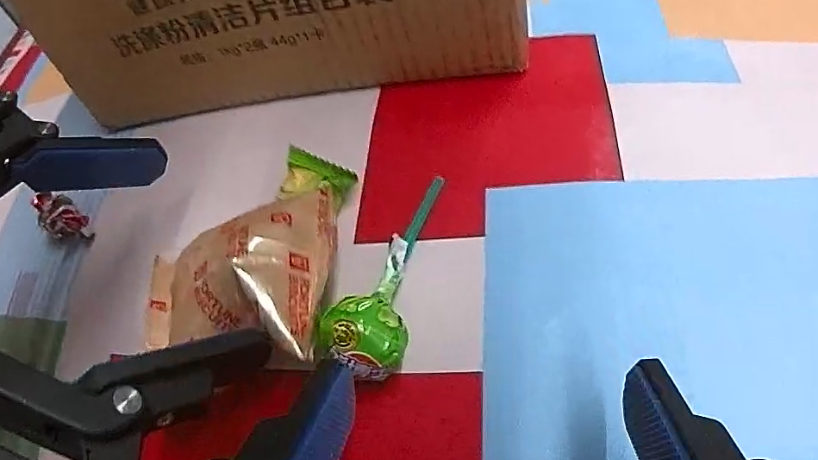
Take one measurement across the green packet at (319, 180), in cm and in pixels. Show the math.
True span ≈ 2.5 cm
Opposite edges: (286, 172), (351, 188)
Span in pixels = √((351 - 286)² + (188 - 172)²) = 67 px
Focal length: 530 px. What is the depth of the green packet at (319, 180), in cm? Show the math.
Depth = focal length · true span / span in pixels = 530 · 2.5 / 67 = 19.8 cm
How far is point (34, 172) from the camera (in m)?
0.121
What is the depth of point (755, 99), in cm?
20.0
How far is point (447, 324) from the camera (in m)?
0.164
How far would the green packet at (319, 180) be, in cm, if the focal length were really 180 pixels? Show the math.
Depth = focal length · true span / span in pixels = 180 · 2.5 / 67 = 6.7 cm
